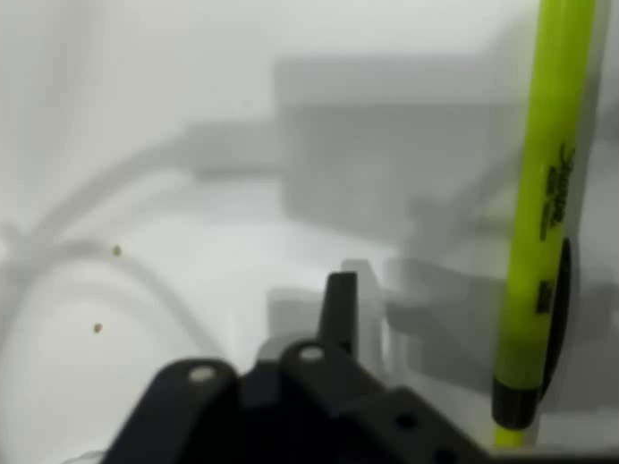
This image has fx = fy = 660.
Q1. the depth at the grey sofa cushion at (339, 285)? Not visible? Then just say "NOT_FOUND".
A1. NOT_FOUND

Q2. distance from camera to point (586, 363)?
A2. About 16.8 cm

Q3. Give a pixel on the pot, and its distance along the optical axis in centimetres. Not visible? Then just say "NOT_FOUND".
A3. NOT_FOUND

